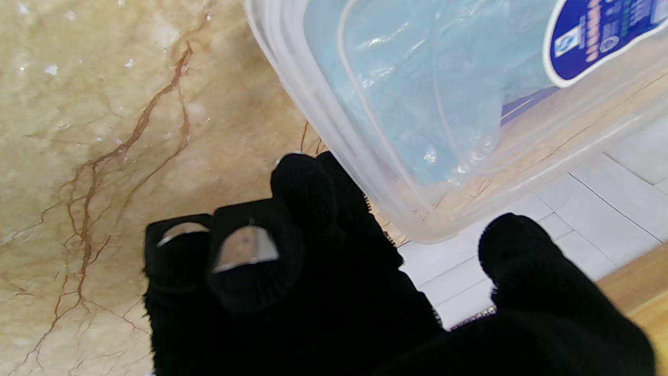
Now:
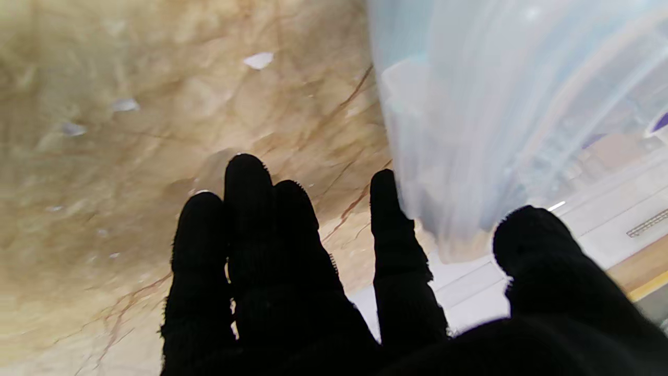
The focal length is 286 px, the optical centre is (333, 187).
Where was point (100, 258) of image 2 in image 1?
[34, 71]
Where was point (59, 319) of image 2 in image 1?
[8, 190]
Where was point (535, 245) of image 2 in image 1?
on the gripper
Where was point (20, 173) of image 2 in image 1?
out of view
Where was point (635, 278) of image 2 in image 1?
out of view
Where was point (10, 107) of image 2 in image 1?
out of view
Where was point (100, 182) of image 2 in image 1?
out of view
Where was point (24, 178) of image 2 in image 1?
out of view
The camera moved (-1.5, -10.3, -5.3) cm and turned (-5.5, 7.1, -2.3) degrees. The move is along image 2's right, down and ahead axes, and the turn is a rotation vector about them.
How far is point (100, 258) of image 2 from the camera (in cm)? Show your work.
Same point in image 1: (34, 71)
Lens distortion: too large to triangulate
Depth ≈ 14.9 cm
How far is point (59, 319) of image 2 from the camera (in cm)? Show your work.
Same point in image 1: (8, 190)
Lens distortion: too large to triangulate
Depth ≈ 17.7 cm
